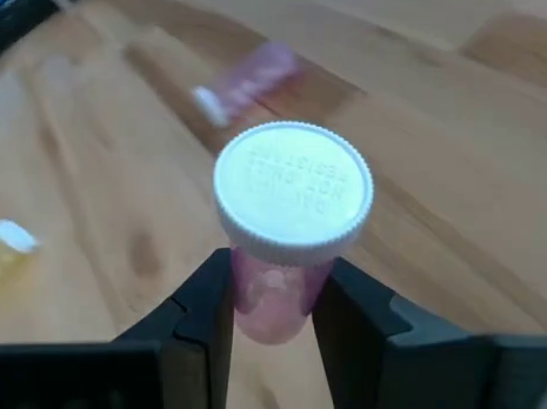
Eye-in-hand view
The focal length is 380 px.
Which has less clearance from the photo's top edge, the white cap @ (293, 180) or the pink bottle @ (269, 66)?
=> the pink bottle
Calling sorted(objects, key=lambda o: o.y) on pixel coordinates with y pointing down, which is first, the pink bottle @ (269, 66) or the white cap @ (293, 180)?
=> the pink bottle
